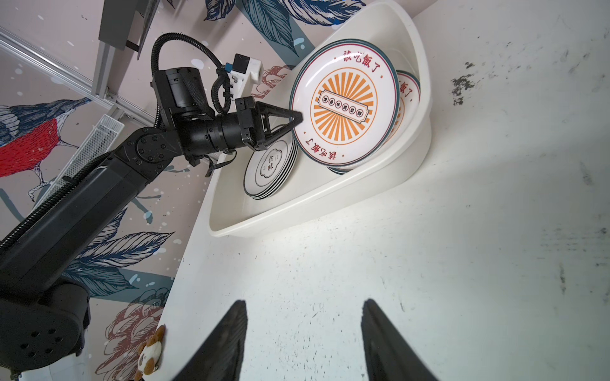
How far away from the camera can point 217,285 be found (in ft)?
1.633

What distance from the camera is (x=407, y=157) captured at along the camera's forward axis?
0.236m

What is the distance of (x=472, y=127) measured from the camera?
0.256 metres

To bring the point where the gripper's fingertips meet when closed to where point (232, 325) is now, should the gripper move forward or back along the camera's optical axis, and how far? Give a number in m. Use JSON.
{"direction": "back", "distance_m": 0.018}

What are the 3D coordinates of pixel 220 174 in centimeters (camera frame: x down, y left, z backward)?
(-2.9, 20.8, -53.2)

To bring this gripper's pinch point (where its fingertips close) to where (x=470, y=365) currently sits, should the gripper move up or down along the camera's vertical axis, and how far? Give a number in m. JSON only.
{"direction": "down", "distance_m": 0.090}

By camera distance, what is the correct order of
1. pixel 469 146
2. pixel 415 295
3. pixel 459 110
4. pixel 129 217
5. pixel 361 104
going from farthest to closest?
pixel 129 217 → pixel 361 104 → pixel 459 110 → pixel 469 146 → pixel 415 295

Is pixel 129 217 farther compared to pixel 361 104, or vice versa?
pixel 129 217

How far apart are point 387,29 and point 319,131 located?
0.195 m

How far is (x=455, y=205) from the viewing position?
235 mm

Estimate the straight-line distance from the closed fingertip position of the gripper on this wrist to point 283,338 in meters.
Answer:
0.276

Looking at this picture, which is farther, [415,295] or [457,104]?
[457,104]

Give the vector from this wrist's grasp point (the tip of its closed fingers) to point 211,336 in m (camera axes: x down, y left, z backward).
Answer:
(-0.003, 0.030, 0.022)

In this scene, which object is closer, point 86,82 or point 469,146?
point 469,146

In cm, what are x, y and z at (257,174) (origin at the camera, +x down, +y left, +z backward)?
(-3.0, 11.5, -53.6)

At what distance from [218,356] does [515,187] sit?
275 millimetres

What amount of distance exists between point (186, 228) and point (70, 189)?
0.585 m

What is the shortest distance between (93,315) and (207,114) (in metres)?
0.672

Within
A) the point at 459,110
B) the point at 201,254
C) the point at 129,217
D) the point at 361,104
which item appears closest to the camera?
the point at 459,110

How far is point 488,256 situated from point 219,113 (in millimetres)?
396

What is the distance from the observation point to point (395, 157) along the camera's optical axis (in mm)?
213

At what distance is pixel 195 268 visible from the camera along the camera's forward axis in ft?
2.037

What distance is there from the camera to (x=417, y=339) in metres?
0.210

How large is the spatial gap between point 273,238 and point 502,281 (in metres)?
0.339

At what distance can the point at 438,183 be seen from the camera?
0.256 m

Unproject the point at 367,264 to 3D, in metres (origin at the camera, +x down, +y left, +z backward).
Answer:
(0.093, -0.082, -0.276)

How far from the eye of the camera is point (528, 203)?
19.5cm
